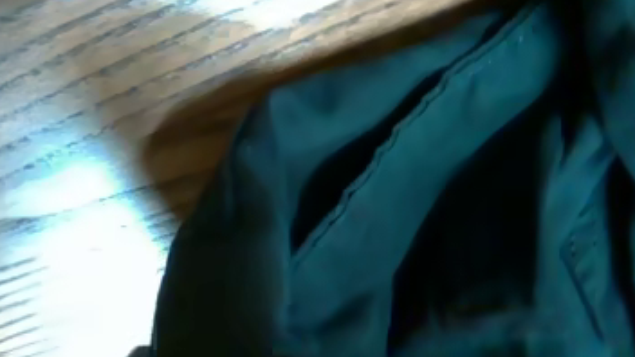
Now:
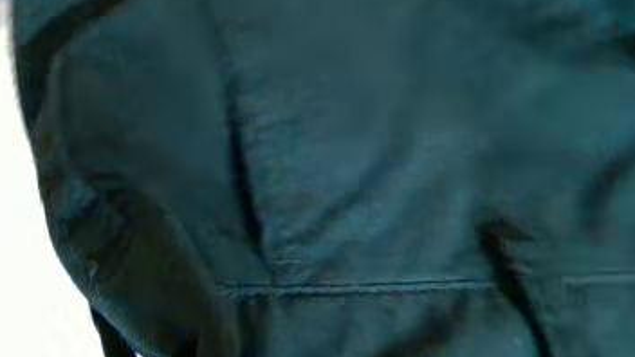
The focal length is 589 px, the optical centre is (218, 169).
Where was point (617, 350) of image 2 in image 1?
out of view
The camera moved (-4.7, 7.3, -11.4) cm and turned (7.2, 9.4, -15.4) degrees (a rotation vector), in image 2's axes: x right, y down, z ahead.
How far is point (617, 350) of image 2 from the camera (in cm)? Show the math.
Same point in image 1: out of view, so can't triangulate
Depth by eye ≈ 28.2 cm
